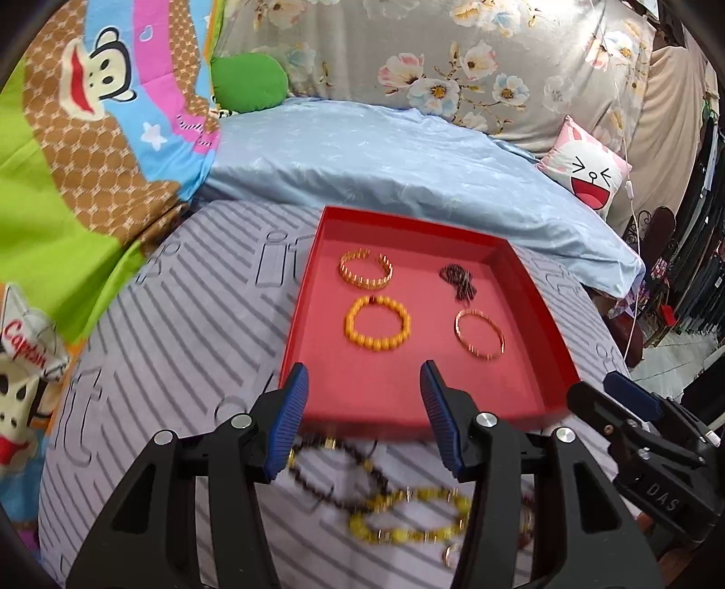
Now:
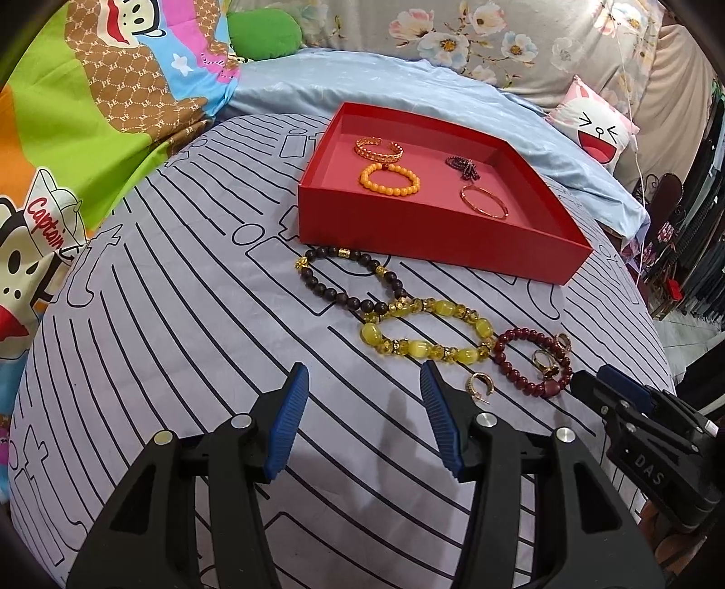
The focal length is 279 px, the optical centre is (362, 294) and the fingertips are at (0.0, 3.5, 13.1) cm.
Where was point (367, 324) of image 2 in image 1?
[354, 522]
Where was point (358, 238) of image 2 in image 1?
[344, 424]
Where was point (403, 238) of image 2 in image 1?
[390, 424]
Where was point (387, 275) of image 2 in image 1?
[373, 471]
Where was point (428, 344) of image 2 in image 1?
[411, 529]
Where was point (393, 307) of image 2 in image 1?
[378, 502]
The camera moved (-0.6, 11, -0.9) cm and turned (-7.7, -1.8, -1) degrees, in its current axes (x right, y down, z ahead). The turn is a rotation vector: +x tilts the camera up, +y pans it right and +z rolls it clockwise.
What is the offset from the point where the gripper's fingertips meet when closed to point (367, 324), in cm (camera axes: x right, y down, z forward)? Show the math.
Same point in image 1: (354, 522)
Lens distortion: too large to triangulate
Estimated depth ≈ 16.3 cm
Right of the camera = (x − centre x) × depth / focal length = (367 − 362) × 16.3 / 279 = 0.3 cm
Down from the camera = (y − centre y) × depth / focal length = (324 − 294) × 16.3 / 279 = 1.8 cm
Offset = (right, down, depth) − fingertips = (0.3, 1.8, 16.3) − (0.0, 3.5, 13.1) = (0.3, -1.7, 3.2) cm
Between the fingers? no
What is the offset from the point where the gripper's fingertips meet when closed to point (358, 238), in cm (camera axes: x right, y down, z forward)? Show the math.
Same point in image 1: (344, 424)
Lens distortion: too large to triangulate
Estimated depth ≈ 19.0 cm
Right of the camera = (x − centre x) × depth / focal length = (358 − 362) × 19.0 / 279 = -0.3 cm
Down from the camera = (y − centre y) × depth / focal length = (238 − 294) × 19.0 / 279 = -3.8 cm
Offset = (right, down, depth) − fingertips = (-0.3, -3.8, 19.0) − (0.0, 3.5, 13.1) = (-0.3, -7.3, 5.9) cm
Between the fingers? no
